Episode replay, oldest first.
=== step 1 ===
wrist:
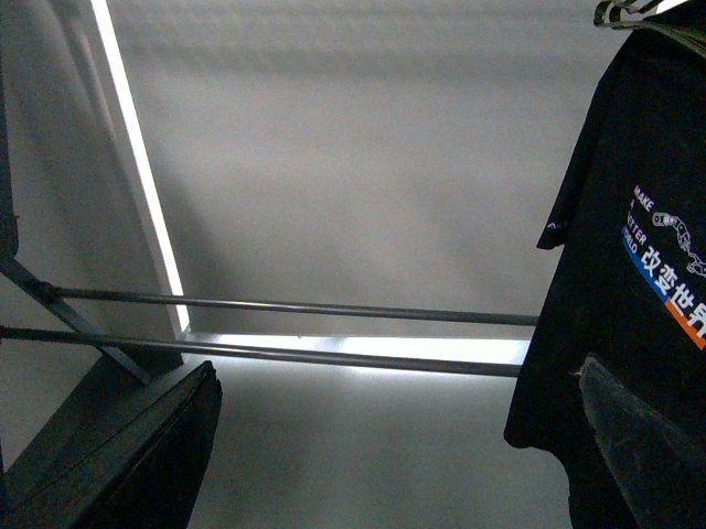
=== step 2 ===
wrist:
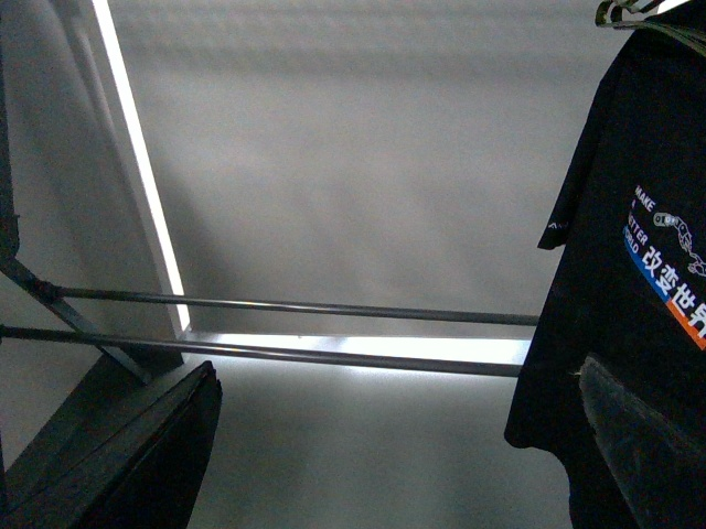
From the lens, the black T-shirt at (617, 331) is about 0.608 m away.
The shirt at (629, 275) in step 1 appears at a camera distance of 0.577 m.
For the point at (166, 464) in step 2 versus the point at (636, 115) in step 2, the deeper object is the point at (636, 115) in step 2.
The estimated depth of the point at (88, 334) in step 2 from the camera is 1.096 m.
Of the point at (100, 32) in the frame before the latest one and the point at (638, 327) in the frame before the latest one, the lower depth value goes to the point at (638, 327) in the frame before the latest one.
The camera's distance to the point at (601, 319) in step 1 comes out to 0.658 m.
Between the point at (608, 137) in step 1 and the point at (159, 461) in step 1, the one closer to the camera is the point at (159, 461) in step 1.
